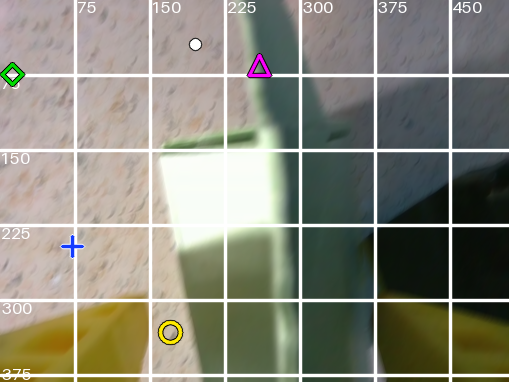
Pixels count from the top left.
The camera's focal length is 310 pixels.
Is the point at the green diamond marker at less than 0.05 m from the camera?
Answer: no
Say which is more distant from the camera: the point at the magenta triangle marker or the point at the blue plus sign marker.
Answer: the point at the magenta triangle marker
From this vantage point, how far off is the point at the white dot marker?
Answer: ~0.151 m
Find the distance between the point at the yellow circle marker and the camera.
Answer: ~0.159 m
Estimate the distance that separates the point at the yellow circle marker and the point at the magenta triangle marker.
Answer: ~0.147 m
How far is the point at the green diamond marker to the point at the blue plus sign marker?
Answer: ~0.075 m
